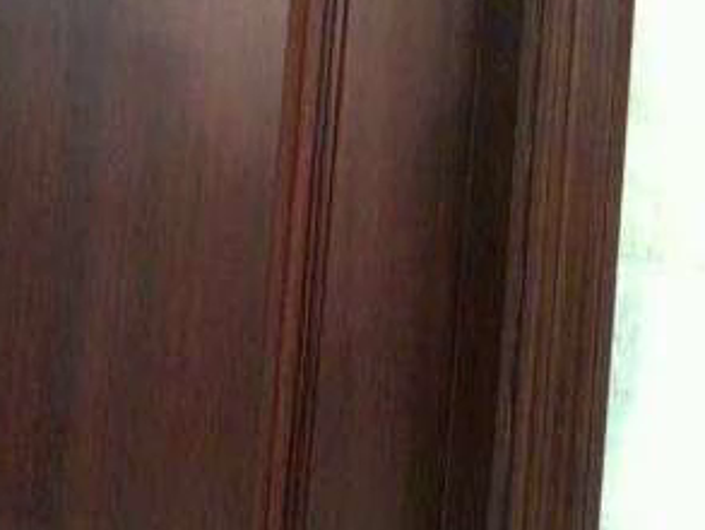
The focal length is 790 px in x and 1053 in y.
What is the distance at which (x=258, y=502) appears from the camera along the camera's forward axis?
62.3 centimetres

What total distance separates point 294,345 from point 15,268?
0.734 feet

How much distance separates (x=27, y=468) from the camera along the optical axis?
0.58 meters

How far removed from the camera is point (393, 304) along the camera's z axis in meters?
0.65

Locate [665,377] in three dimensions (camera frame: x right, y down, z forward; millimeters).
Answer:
(230, 63, 591)

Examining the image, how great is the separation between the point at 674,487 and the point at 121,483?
1.384 feet

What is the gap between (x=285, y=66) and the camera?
0.64 meters

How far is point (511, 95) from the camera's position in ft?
2.00

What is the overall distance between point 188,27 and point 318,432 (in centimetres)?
26.6

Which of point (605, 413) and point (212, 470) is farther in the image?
point (212, 470)

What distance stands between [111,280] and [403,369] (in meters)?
0.24

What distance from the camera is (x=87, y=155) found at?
60.1 cm

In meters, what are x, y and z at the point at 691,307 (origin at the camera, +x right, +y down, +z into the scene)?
(0.251, 0.025, 0.598)

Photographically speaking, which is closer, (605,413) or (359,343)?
(605,413)

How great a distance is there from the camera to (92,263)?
0.60 metres

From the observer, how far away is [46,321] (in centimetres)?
58.9

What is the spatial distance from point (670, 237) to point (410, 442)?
23.0 centimetres

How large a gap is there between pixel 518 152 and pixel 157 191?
0.911 feet

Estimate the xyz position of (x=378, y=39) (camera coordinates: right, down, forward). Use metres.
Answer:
(0.020, -0.138, 0.656)

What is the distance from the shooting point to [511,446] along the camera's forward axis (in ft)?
1.86
